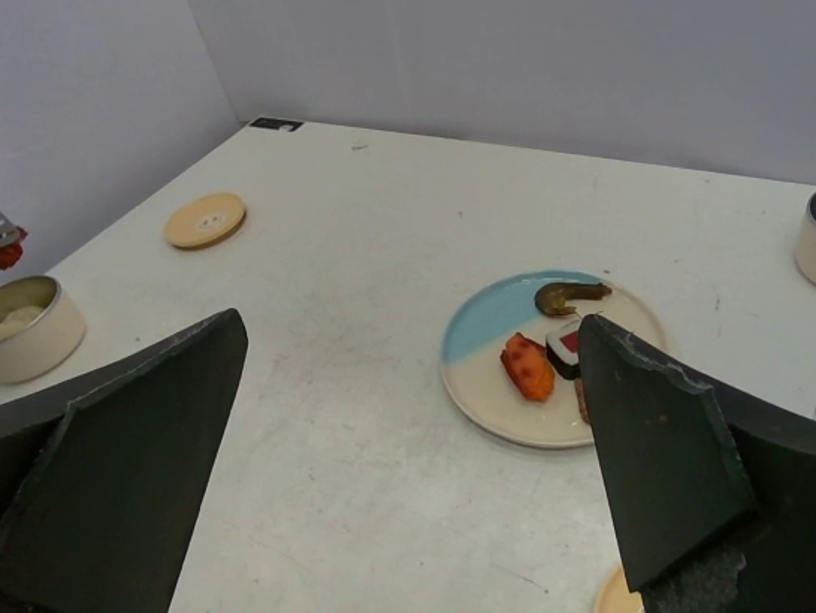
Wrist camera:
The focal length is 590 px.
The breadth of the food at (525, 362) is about 4 centimeters.
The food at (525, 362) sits 51 centimeters from the camera.
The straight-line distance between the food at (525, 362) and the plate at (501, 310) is 9 centimeters.
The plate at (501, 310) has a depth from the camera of 60 centimeters.
